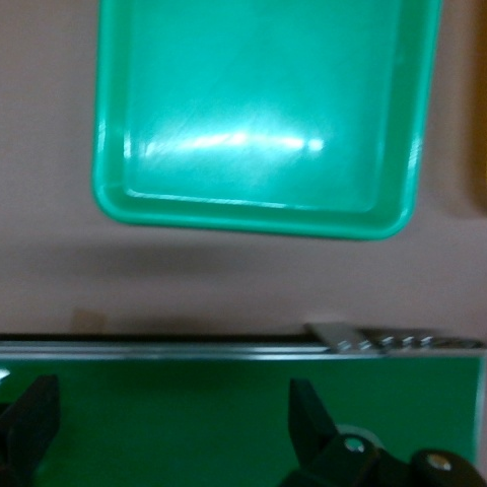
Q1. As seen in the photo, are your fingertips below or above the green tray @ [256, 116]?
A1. below

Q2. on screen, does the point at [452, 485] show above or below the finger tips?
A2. below

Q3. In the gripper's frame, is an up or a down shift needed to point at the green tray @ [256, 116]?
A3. up

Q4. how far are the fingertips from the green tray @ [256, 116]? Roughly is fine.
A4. 9 in

